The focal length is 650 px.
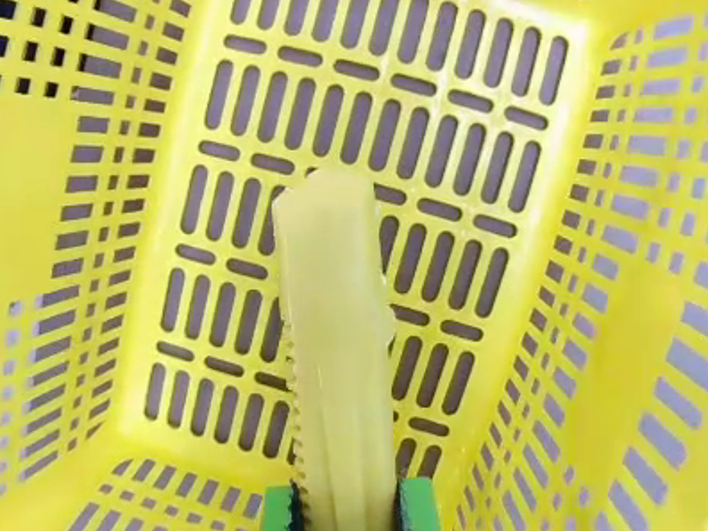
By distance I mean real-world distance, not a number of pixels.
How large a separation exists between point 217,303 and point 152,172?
0.240 feet

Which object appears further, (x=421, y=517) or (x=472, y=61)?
(x=472, y=61)

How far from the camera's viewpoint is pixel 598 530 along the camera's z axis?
183mm

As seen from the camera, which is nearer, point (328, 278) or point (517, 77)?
point (328, 278)

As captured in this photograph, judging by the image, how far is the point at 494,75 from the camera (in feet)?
0.974

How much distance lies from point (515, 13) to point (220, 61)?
144 mm

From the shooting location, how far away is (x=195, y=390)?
1.088 feet

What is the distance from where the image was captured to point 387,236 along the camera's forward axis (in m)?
0.311

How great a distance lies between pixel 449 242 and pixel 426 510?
196 millimetres

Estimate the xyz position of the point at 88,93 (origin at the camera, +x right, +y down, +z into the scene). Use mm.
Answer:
(-101, -69, 231)

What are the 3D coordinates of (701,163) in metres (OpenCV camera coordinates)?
(0.110, -0.034, 0.183)

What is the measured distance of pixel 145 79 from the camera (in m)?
0.268

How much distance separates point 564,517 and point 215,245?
205 mm

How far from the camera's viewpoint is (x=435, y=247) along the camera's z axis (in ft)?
1.020

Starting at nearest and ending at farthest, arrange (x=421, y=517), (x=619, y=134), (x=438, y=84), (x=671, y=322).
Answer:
(x=421, y=517), (x=671, y=322), (x=619, y=134), (x=438, y=84)

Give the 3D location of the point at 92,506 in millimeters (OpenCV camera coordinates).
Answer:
(-125, 115, 277)

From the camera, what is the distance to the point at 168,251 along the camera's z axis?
32.0cm

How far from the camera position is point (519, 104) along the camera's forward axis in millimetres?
295

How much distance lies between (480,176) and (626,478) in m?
0.164

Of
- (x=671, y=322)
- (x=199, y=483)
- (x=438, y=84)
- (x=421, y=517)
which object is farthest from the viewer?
(x=199, y=483)

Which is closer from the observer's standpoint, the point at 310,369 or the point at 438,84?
the point at 310,369

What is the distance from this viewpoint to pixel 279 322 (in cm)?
32.2
